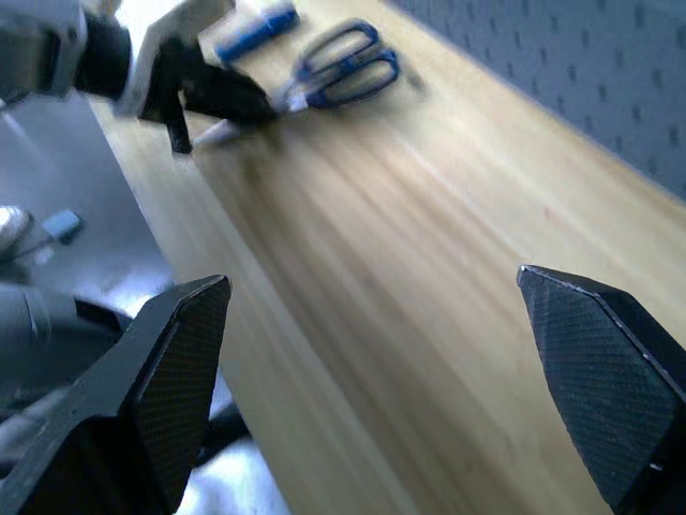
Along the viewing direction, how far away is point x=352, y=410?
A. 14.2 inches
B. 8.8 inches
B. 8.8 inches
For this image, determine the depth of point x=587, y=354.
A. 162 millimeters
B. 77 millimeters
B. 77 millimeters
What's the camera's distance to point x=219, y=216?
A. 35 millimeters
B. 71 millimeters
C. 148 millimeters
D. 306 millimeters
D. 306 millimeters
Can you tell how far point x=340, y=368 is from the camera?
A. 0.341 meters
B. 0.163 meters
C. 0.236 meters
C. 0.236 meters
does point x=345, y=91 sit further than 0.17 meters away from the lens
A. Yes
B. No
A. Yes
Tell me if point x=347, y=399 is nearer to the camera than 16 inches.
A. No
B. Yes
B. Yes
